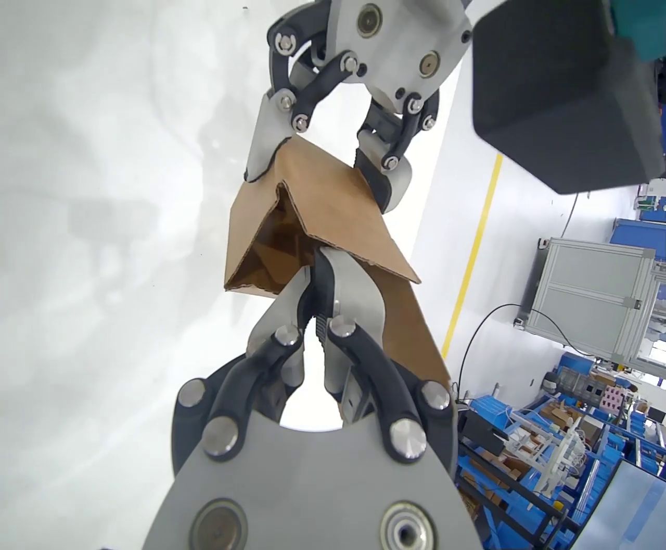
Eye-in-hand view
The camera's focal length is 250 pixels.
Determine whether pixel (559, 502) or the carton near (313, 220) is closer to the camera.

The carton near (313, 220), I think.

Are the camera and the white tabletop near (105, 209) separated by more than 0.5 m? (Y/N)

N

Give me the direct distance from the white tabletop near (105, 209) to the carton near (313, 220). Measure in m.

Close to 0.233 m.

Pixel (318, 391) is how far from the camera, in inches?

It's about 16.0 in away.

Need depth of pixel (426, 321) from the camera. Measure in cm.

Estimated at 165.3 cm.

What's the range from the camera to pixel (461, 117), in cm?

I'd say 140.5 cm.

